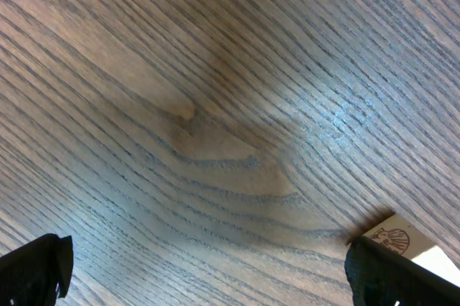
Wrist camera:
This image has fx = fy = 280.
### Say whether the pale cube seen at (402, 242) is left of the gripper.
No.

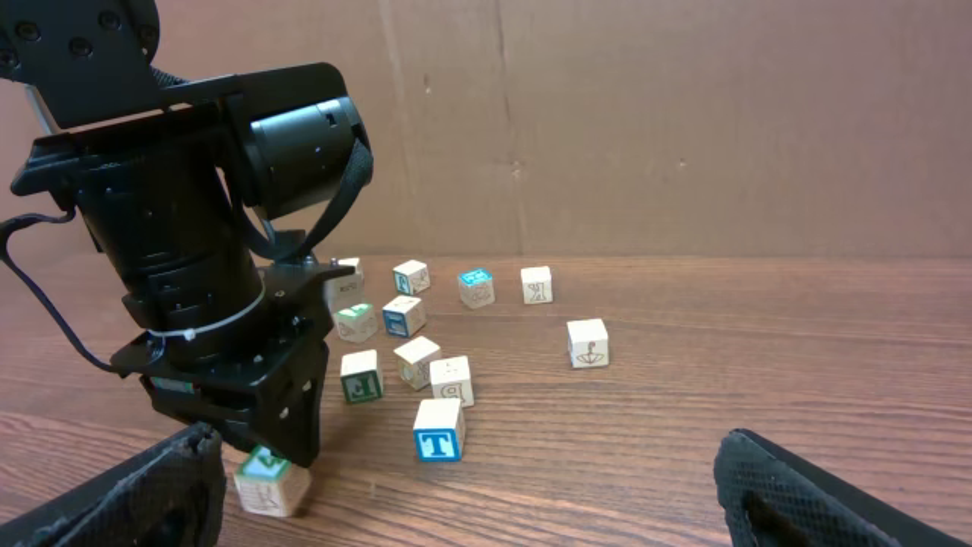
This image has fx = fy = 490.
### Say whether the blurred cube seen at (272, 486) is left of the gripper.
Yes.

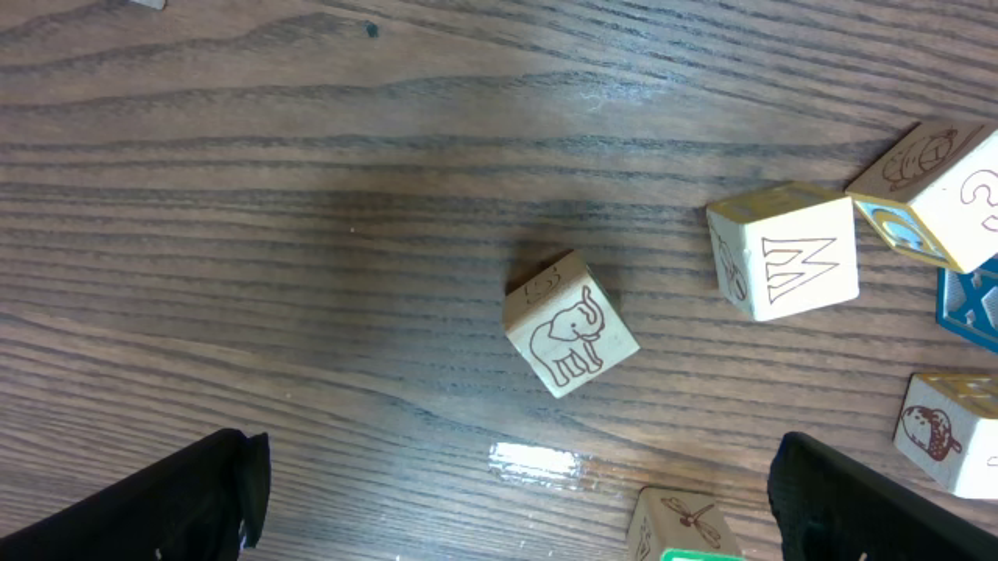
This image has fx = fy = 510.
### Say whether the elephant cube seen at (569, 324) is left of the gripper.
No.

